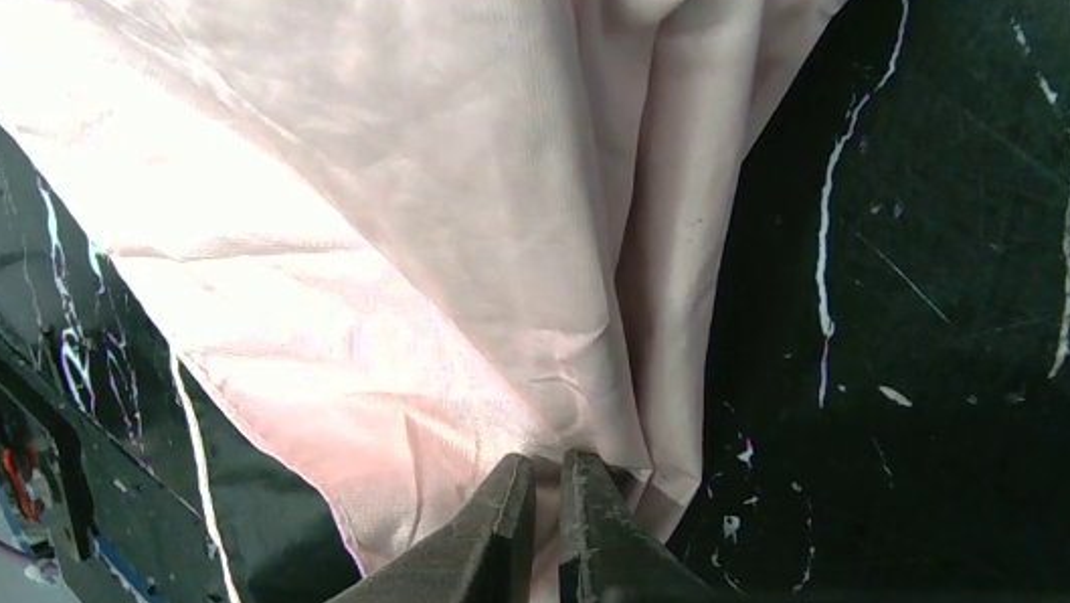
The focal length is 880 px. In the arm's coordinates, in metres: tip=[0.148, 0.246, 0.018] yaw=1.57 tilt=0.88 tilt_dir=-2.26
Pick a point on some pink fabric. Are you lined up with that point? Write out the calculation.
Pink fabric: pixel (383, 98)
Spot straight below the gripper: (576, 456)
Error right in the picture ≈ -0.004 m
Error up in the picture ≈ 0.062 m
Picture right, in the arm's axes = (cos(yaw), sin(yaw)) = (cos(1.57), sin(1.57)) = (0.001, 1.000)
Picture up, in the arm's axes = (-sin(yaw), cos(yaw)) = (-1.000, 0.001)
Move = error right × picture right + error up × picture up = -0.004 × (0.001, 1.000) + 0.062 × (-1.000, 0.001) = (-0.062, -0.004) m
New position = tip + move = (0.148, 0.246) + (-0.062, -0.004) = (0.086, 0.242) m
Distance to move = √((-0.062)² + (-0.004)²) = 0.062 m
Lined up (within 0.02 m)? 0.062 ≥ 0.02, so no
